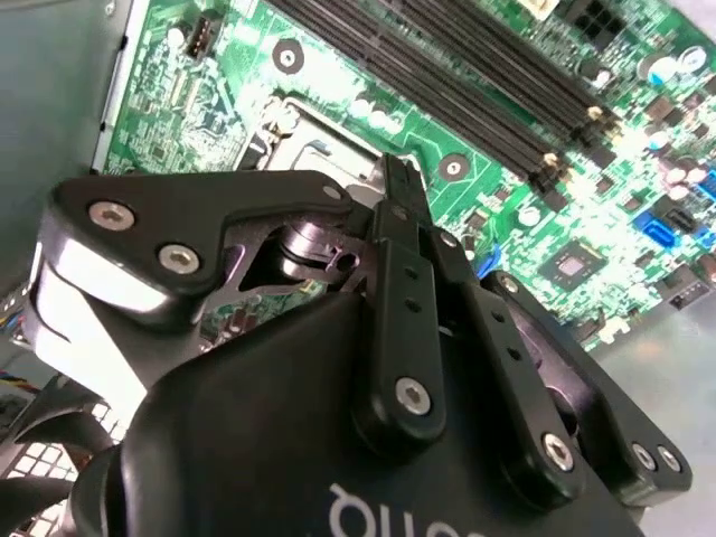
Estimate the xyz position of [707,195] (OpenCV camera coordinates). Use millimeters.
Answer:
(136, -28, 169)

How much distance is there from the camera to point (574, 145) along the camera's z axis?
0.158 m

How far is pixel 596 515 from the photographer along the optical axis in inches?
3.03

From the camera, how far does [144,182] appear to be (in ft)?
0.276

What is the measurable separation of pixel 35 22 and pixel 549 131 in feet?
0.547

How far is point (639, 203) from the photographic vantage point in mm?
177

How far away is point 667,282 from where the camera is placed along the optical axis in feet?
0.638

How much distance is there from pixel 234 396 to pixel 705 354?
24.3 cm

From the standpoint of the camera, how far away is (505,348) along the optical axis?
0.301 ft

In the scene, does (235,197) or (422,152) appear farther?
(422,152)

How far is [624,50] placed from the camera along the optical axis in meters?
0.147

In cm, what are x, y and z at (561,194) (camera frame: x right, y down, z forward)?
(7.5, -2.6, 16.1)

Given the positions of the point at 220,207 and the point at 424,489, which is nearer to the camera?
the point at 424,489

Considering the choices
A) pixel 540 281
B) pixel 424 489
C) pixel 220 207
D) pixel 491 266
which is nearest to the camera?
pixel 424 489

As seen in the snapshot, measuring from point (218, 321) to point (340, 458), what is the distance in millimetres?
198

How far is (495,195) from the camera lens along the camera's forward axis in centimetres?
18.3

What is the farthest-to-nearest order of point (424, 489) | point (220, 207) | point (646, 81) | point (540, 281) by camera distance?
point (540, 281) → point (646, 81) → point (220, 207) → point (424, 489)

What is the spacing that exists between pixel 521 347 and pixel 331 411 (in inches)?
1.90

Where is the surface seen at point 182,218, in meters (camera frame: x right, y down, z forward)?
(-0.032, -0.009, 0.082)

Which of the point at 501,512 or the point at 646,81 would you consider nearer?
the point at 501,512

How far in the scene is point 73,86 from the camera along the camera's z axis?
0.158 m

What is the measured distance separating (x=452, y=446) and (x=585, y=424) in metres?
0.047

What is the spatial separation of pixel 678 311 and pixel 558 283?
58 mm
